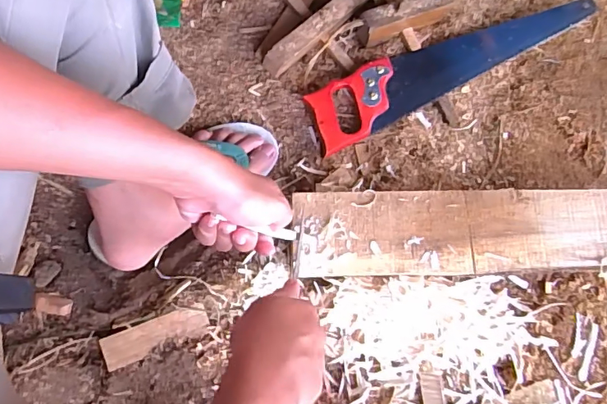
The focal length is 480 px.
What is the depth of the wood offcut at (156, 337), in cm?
56.9
